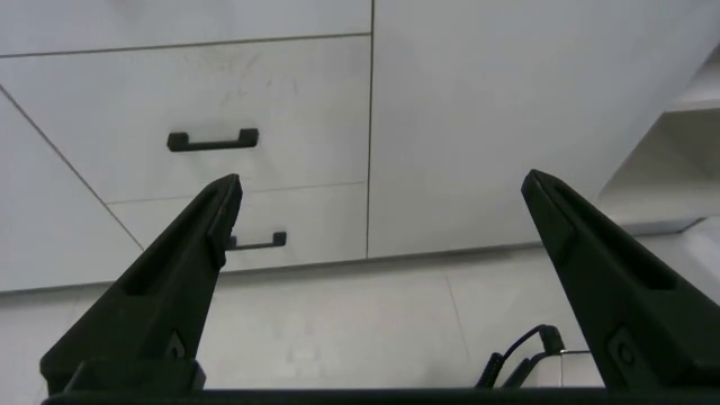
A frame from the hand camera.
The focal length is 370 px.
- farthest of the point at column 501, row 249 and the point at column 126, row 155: The point at column 501, row 249.
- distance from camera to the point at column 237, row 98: 0.405 m.
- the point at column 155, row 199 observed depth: 0.522 m.
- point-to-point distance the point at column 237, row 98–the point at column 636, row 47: 0.440 m.
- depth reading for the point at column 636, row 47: 0.398 m.
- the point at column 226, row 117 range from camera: 0.424 m.
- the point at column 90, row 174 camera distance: 0.479 m.
